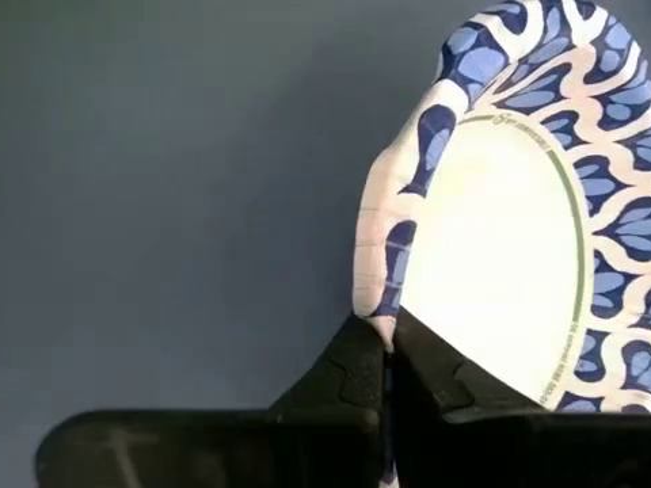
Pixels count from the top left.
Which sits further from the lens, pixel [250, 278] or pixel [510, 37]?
Pixel [250, 278].
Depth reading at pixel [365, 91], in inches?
7.2 inches.
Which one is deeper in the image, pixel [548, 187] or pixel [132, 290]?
Pixel [548, 187].
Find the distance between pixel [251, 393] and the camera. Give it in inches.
6.4 inches.
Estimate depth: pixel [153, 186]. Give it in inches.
5.4 inches.
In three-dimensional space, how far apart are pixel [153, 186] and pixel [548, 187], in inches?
5.6 inches.
